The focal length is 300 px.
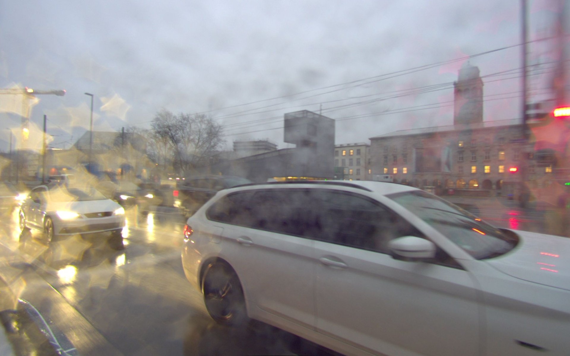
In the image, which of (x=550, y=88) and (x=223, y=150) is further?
(x=223, y=150)

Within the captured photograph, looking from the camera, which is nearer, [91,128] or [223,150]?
[91,128]

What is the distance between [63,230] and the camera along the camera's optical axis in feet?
24.8

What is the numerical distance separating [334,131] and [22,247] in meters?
51.5

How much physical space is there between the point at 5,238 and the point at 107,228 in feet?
9.10

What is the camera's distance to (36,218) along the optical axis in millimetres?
8027

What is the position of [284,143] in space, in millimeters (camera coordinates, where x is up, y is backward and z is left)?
(5712, -51798, -721)

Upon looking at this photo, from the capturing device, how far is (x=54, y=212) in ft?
25.3

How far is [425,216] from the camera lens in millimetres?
3157

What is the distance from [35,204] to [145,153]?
65937 mm

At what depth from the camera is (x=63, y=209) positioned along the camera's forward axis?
767 centimetres

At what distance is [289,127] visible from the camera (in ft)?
168

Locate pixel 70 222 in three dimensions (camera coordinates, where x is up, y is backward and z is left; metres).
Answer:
(-1.12, -7.60, 5.40)

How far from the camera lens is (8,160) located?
48631 millimetres

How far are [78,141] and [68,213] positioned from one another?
27056 millimetres

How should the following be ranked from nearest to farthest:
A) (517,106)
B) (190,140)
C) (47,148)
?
(517,106)
(47,148)
(190,140)

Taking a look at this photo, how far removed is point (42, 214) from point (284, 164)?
44640 millimetres

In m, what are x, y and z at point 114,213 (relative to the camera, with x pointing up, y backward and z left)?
(-1.03, -8.58, 4.81)

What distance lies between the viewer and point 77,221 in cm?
766

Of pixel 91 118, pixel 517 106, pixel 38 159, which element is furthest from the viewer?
pixel 38 159

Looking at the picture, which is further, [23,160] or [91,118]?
[23,160]

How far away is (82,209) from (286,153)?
44198 millimetres

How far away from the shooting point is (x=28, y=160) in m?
41.7
